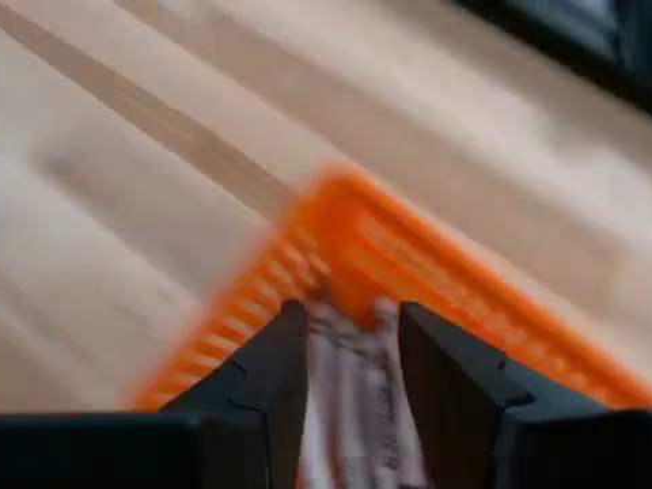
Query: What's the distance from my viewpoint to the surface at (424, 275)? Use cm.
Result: approx. 14.4 centimetres
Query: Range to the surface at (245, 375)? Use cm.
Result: approx. 6.7 centimetres
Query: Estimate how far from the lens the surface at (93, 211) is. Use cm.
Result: approx. 18.6 centimetres
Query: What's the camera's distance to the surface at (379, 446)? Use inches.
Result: approx. 6.2 inches
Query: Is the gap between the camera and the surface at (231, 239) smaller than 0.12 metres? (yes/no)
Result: no
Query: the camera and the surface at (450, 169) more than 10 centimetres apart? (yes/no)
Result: yes
